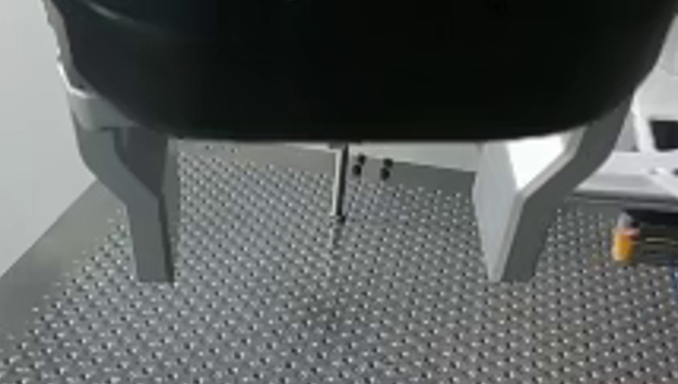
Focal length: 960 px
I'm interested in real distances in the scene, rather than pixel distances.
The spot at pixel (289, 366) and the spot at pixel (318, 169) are 35.5 cm apart.
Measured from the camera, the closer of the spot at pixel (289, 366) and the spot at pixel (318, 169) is the spot at pixel (289, 366).
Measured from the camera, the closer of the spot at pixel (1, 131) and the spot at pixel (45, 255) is the spot at pixel (45, 255).
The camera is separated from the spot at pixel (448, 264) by 87.8 cm.
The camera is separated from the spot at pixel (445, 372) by 72.8 cm.
